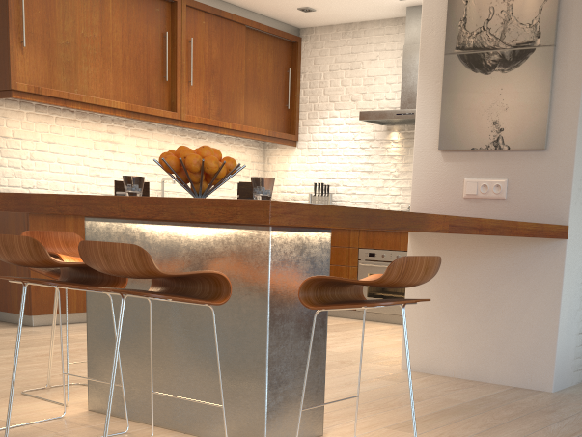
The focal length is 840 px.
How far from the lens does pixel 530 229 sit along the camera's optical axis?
411cm

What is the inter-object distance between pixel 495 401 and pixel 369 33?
5.20m

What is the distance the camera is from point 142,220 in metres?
3.51

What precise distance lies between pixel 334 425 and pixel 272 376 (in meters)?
0.60

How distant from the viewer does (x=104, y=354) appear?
3.65m

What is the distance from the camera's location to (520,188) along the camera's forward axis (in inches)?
186

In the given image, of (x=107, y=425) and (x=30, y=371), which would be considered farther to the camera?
(x=30, y=371)

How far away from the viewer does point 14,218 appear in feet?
21.6

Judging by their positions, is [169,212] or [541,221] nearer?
[169,212]

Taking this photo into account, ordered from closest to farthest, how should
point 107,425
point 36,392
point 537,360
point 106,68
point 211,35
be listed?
point 107,425 → point 36,392 → point 537,360 → point 106,68 → point 211,35

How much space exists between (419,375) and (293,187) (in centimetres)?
450

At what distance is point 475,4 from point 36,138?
388cm

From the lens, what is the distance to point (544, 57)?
4647 millimetres

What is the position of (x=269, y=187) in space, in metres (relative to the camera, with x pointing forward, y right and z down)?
(3.20, -0.08, -0.11)

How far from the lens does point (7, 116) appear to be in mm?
7053

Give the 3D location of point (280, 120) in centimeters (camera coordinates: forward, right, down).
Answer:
(906, -10, -97)

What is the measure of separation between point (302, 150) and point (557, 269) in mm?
4865

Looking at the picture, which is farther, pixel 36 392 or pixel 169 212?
pixel 36 392

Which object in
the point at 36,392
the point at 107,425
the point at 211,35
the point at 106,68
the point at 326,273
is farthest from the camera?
the point at 211,35

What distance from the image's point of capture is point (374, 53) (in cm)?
862

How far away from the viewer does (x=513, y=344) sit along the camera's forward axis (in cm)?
468

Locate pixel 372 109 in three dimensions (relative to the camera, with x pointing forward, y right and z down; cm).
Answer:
(862, 80, -104)

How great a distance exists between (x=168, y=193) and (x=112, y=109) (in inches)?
49.8
